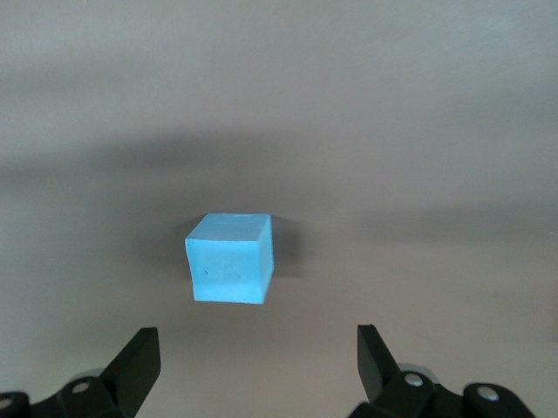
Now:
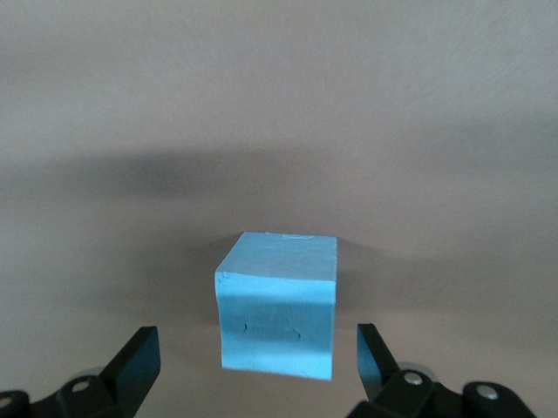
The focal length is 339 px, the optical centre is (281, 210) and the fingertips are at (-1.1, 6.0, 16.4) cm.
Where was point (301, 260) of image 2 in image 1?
[242, 230]
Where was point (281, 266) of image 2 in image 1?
[228, 234]
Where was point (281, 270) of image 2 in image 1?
[228, 236]
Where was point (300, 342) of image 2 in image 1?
[241, 281]
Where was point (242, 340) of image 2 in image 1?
[205, 281]
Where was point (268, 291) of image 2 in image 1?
[220, 249]
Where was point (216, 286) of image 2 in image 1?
[186, 247]
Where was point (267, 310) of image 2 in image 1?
[220, 261]
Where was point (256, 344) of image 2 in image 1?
[214, 283]
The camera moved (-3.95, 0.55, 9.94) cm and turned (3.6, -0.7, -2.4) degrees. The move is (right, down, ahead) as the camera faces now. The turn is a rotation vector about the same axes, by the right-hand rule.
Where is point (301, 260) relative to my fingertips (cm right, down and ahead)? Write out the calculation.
In image 1: (242, 230)
Lens distortion: small
With the camera's turn undone = (242, 230) rotated by (-3.6, 0.7, 2.4) degrees = (245, 250)
Disparity in x = 245 - 301 = -56 px
Pixels from centre = 245 - 281 = -36 px
Depth = (focal length × move right - pixels from centre × move ahead) / disparity = (339 × (-3.95) - (-36) × 9.94) / (-56) = (-1339.05 - (-357.84)) / (-56) = -981.21 / (-56) = 17.5 cm
Right of the camera = (x - centre x) × depth / focal length = (301 - 281) × 17.5 / 339 = 1.0 cm
Down from the camera = (y - centre y) × depth / focal length = (260 - 210) × 17.5 / 339 = 2.6 cm
Offset = (right, down, depth) - fingertips = (1.0, 2.6, 17.5) - (-1.1, 6.0, 16.4) = (2.1, -3.4, 1.1) cm
Between the fingers? no
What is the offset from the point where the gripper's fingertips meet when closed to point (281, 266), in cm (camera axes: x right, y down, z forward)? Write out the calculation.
In image 1: (228, 234)
Lens distortion: small
With the camera's turn undone = (228, 234) rotated by (-3.6, 0.7, 2.4) degrees = (231, 253)
Disparity in x = 231 - 281 = -50 px
Pixels from centre = 231 - 281 = -50 px
Depth = (focal length × move right - pixels from centre × move ahead) / disparity = (339 × (-3.95) - (-50) × 9.94) / (-50) = (-1339.05 - (-497)) / (-50) = -842.05 / (-50) = 16.8 cm
Right of the camera = (x - centre x) × depth / focal length = (281 - 281) × 16.8 / 339 = 0.0 cm
Down from the camera = (y - centre y) × depth / focal length = (266 - 210) × 16.8 / 339 = 2.8 cm
Offset = (right, down, depth) - fingertips = (0.0, 2.8, 16.8) - (-1.1, 6.0, 16.4) = (1.1, -3.2, 0.4) cm
Between the fingers? no
